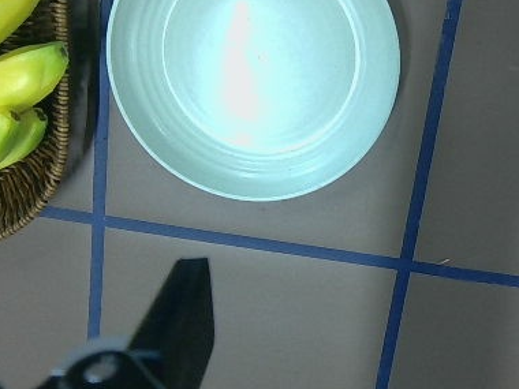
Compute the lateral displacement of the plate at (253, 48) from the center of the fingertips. 9.0 cm left.
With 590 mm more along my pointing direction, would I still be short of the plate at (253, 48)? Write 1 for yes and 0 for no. 0
